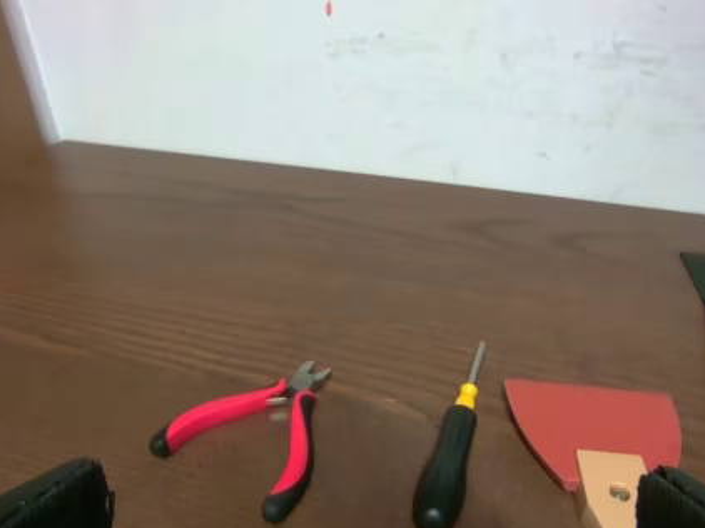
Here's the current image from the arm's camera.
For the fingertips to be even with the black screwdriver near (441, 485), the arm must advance 5 in.
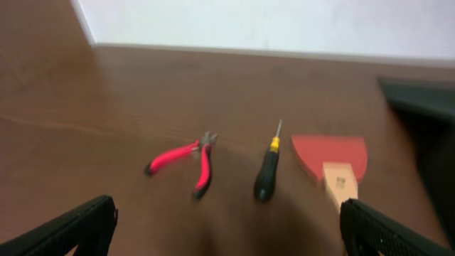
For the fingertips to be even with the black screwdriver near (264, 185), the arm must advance 5 in.
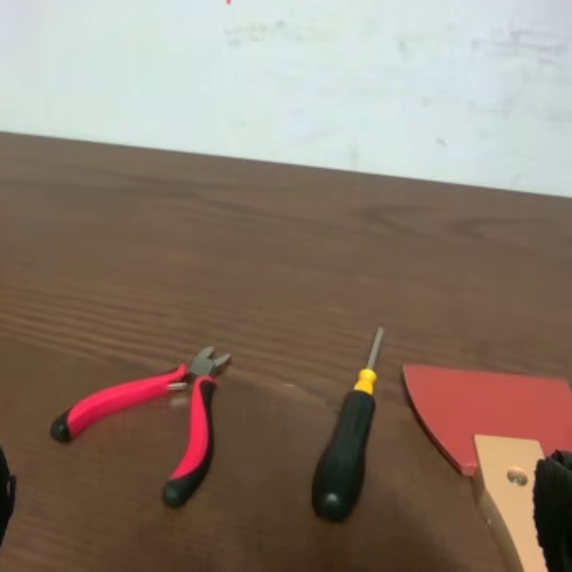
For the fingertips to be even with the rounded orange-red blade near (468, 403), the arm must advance 7 in.
